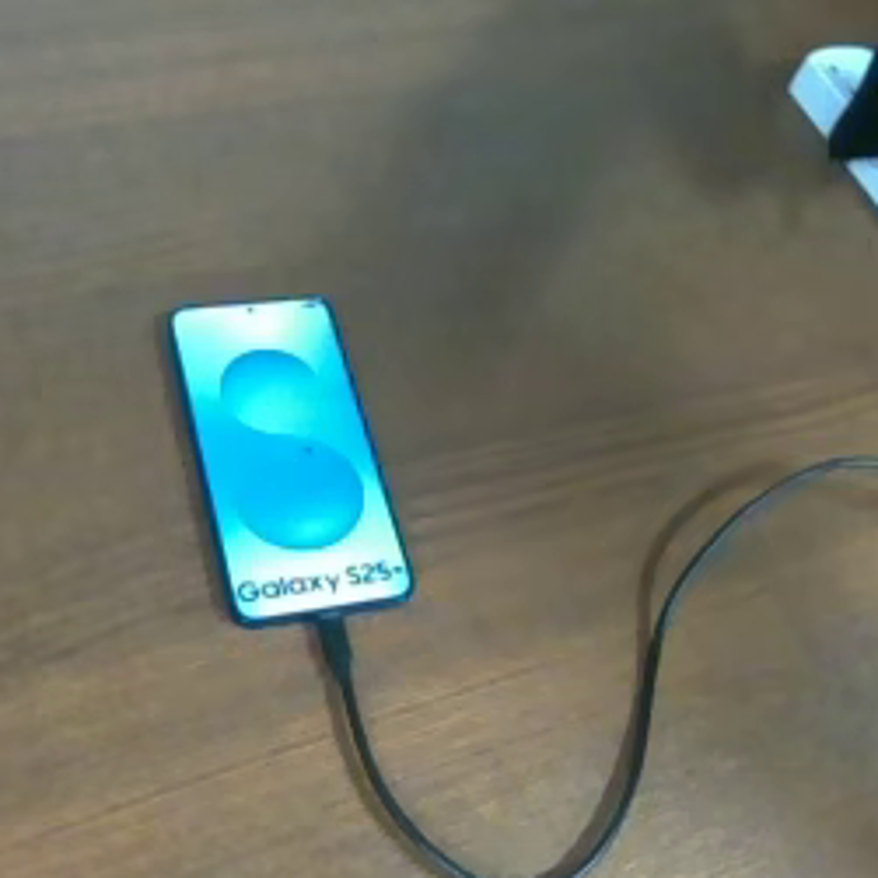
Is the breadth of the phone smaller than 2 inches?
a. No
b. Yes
a
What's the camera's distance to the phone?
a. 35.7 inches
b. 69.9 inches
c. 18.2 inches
c
